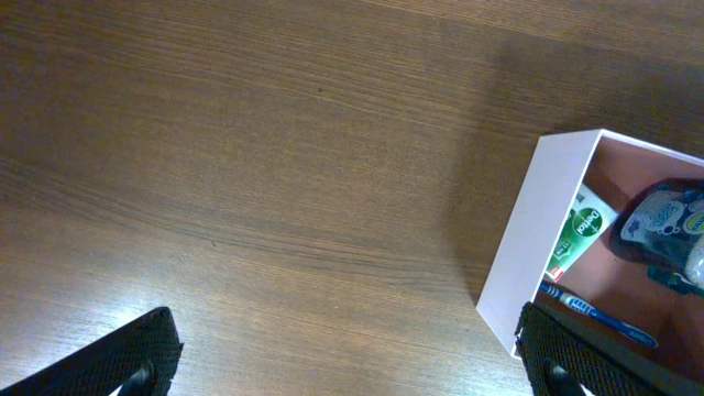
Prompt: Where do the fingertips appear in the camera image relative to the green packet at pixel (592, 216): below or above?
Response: In the camera image, the fingertips are below the green packet at pixel (592, 216).

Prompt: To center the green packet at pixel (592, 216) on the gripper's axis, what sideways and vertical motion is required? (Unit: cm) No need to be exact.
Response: Shift 22 cm right and 9 cm down.

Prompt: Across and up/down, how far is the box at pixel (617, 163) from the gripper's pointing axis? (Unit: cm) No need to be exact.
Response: Shift 26 cm right and 5 cm down.

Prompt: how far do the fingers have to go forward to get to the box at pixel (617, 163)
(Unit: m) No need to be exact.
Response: Looks like 0.26 m.

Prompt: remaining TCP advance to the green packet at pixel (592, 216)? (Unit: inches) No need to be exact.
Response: Around 9 in to go.

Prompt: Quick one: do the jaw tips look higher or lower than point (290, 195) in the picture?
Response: In the picture, the jaw tips appear lower than point (290, 195).

